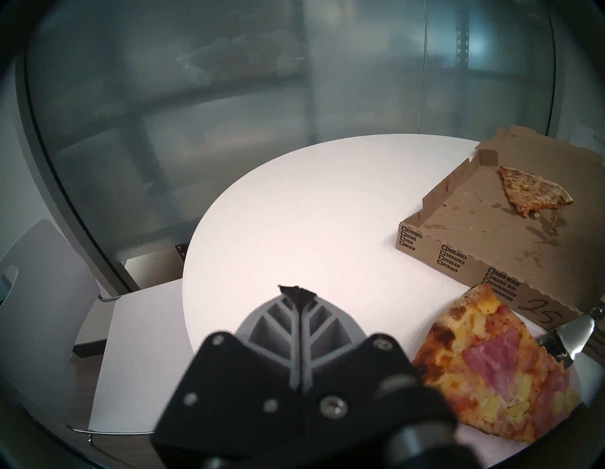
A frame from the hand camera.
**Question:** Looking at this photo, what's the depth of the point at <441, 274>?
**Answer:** 0.283 meters.

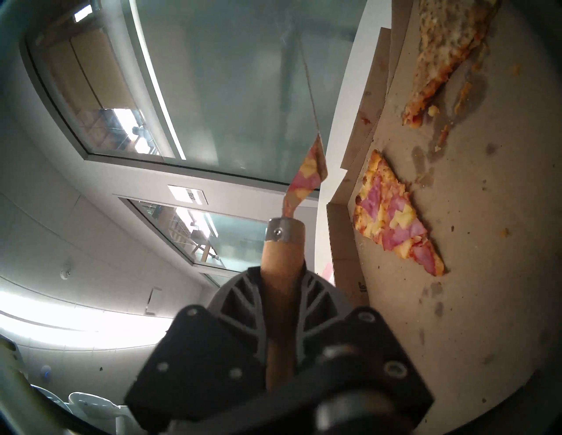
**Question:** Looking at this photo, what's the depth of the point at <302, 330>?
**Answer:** 0.072 meters.

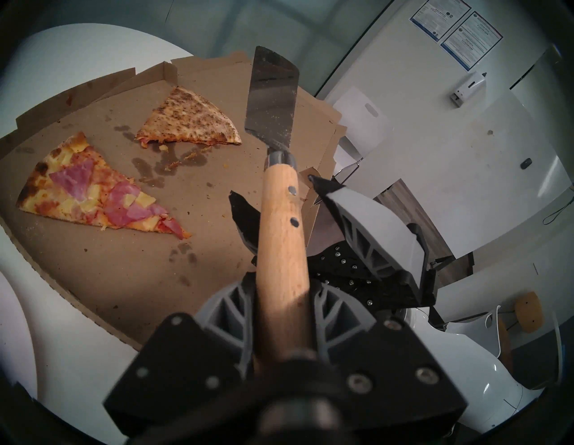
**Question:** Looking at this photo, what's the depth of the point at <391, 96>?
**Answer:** 1.474 meters.

